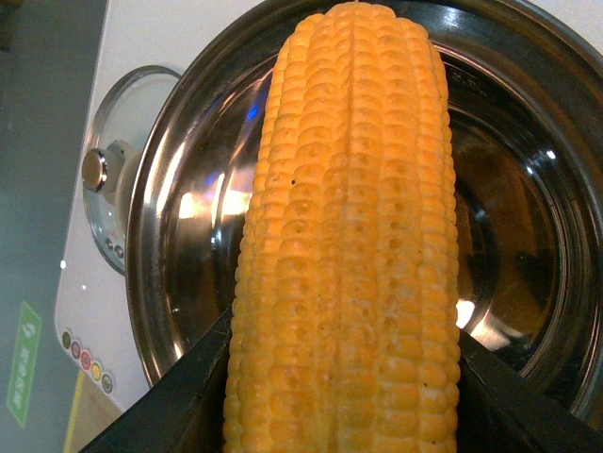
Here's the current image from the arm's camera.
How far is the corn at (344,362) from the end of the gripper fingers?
0.036 meters
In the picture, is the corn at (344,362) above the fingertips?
no
